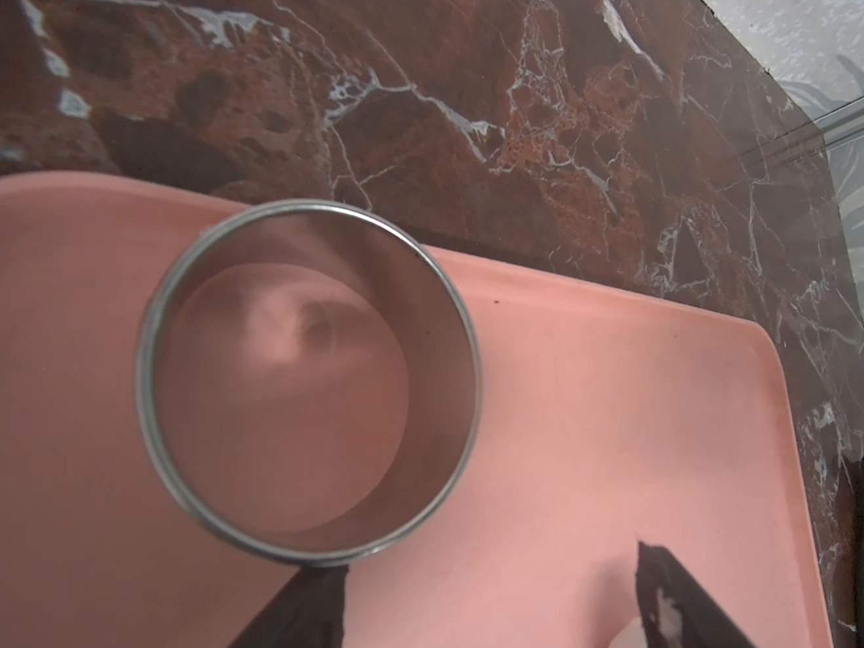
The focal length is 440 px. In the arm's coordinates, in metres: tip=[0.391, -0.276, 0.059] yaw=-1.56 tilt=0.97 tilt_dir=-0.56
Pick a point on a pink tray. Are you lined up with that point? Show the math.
Pink tray: pixel (54, 595)
Where the gripper would land if lowered vertically: (398, 545)
Gap right in the image ≈ -0.073 m
Gap up in the image ≈ -0.001 m
Image right, in the arm's axes = (cos(yaw), sin(yaw)) = (cos(-1.56), sin(-1.56)) = (0.011, -1.000)
Image up, in the arm's axes = (-sin(yaw), cos(yaw)) = (1.000, 0.011)
Move = gap right × image right + gap up × image up = -0.073 × (0.011, -1.000) + (-0.001) × (1.000, 0.011) = (-0.002, 0.073) m
Goal = tip + move = (0.391, -0.276) + (-0.002, 0.073) = (0.389, -0.203) m
Distance to move = √((-0.002)² + 0.073²) = 0.073 m
Lined up (within 0.02 m)? 0.073 ≥ 0.02, so no
